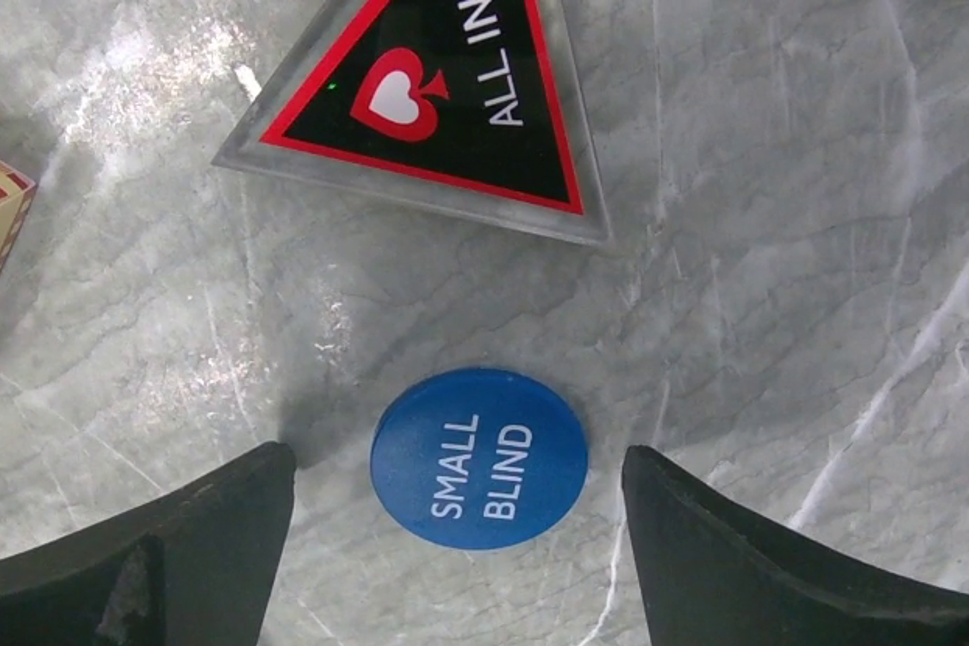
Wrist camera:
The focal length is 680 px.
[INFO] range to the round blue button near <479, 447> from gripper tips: 0.006 meters.
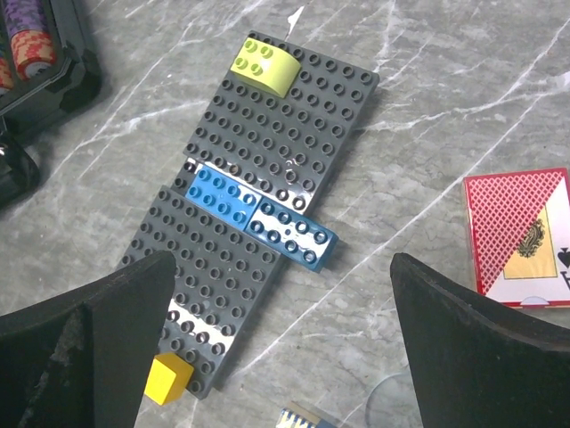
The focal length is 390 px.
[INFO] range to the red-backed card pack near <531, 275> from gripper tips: 0.188 meters.
